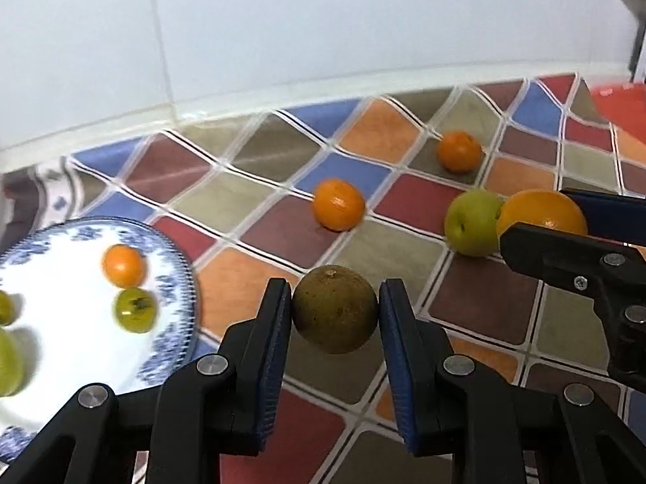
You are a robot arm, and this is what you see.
Distance, the blue-and-white plate at (71, 341) to the small orange at (337, 199)?
22cm.

Do you know how wide the small orange at (337, 199) is?
4cm.

